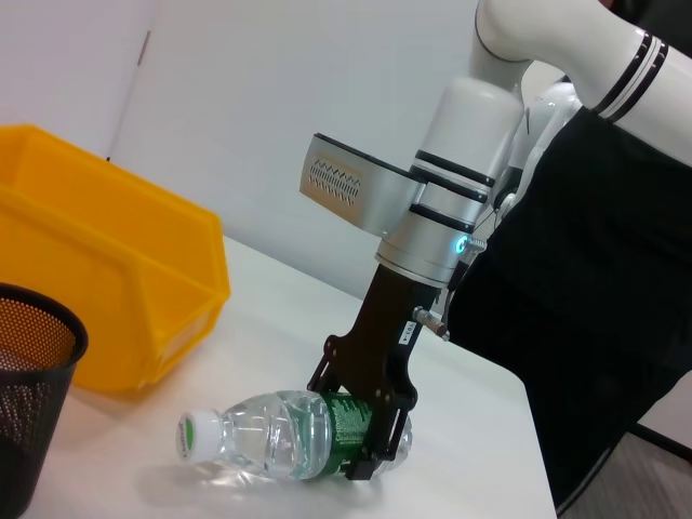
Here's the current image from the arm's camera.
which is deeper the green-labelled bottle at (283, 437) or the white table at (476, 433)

The white table.

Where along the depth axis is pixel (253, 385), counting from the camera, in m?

Around 0.558 m.

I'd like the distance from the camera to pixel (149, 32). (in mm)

Around 796 mm.

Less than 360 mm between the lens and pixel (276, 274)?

No.

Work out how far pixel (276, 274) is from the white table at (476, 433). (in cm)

Around 30.2 cm.

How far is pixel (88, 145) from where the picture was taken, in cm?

Around 78.1 cm.

